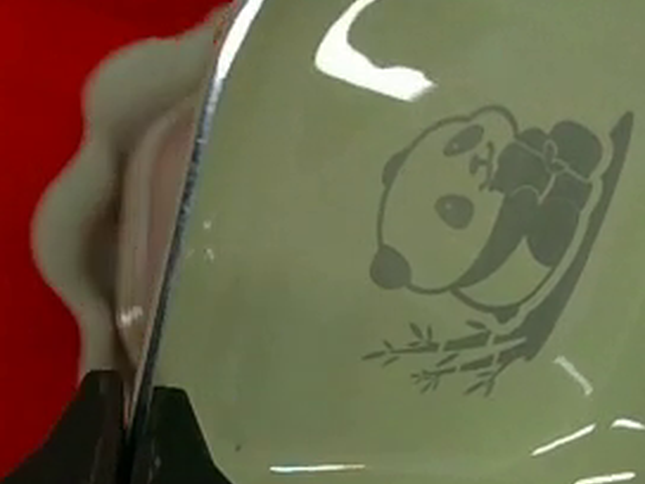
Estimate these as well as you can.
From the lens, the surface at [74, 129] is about 442 mm away.
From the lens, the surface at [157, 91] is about 398 mm away.
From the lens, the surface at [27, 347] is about 412 mm away.
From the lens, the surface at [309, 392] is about 176 mm away.
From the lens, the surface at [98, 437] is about 110 mm away.
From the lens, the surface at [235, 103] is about 152 mm away.
